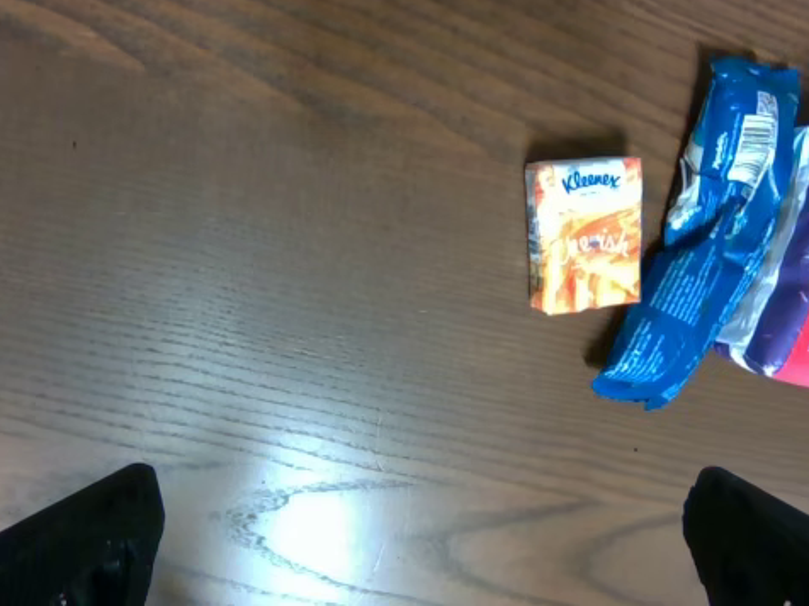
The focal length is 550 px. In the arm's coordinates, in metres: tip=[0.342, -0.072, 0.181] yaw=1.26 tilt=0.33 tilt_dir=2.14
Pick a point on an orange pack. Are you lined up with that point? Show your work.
Orange pack: at (583, 192)
Spot straight below the gripper: (337, 293)
Offset right in the picture ≈ 0.113 m
Offset up in the picture ≈ 0.052 m
Picture right, in the arm's axes = (cos(yaw), sin(yaw)) = (cos(1.26), sin(1.26)) = (0.306, 0.952)
Picture up, in the arm's axes = (-sin(yaw), cos(yaw)) = (-0.952, 0.306)
Move = offset right * picture right + offset up * picture up = 0.113 * (0.306, 0.952) + 0.052 * (-0.952, 0.306) = (-0.015, 0.123) m
Goal = tip + move = (0.342, -0.072) + (-0.015, 0.123) = (0.327, 0.051) m
Length of the move = sqrt((-0.015)^2 + 0.123^2) = 0.124 m
Lined up (within 0.02 m)? 0.124 >= 0.02, so no
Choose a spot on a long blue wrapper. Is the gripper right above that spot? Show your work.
Long blue wrapper: at (740, 153)
Spot straight below the gripper: (337, 293)
Offset right in the picture ≈ 0.193 m
Offset up in the picture ≈ 0.072 m
Picture right, in the arm's axes = (cos(yaw), sin(yaw)) = (cos(1.26), sin(1.26)) = (0.306, 0.952)
Picture up, in the arm's axes = (-sin(yaw), cos(yaw)) = (-0.952, 0.306)
Move = offset right * picture right + offset up * picture up = 0.193 * (0.306, 0.952) + 0.072 * (-0.952, 0.306) = (-0.009, 0.206) m
Goal = tip + move = (0.342, -0.072) + (-0.009, 0.206) = (0.333, 0.134) m
Length of the move = sqrt((-0.009)^2 + 0.206^2) = 0.206 m
Lined up (within 0.02 m)? 0.206 >= 0.02, so no
